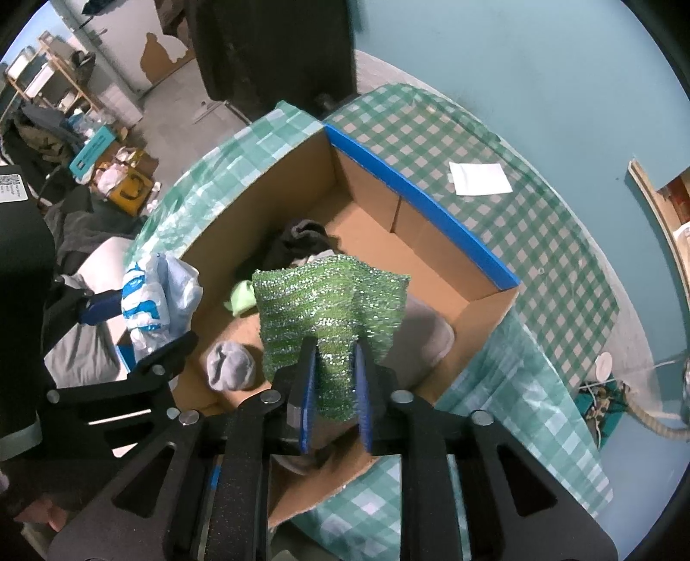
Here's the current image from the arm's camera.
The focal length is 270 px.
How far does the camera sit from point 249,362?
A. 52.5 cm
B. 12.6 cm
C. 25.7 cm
C
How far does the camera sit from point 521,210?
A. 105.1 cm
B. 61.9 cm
B
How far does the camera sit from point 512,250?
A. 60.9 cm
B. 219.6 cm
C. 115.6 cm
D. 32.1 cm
A
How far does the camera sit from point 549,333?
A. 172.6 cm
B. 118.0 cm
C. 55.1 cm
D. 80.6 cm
C
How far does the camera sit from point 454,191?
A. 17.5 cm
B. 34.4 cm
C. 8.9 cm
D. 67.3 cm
D
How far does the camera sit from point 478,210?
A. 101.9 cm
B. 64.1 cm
B
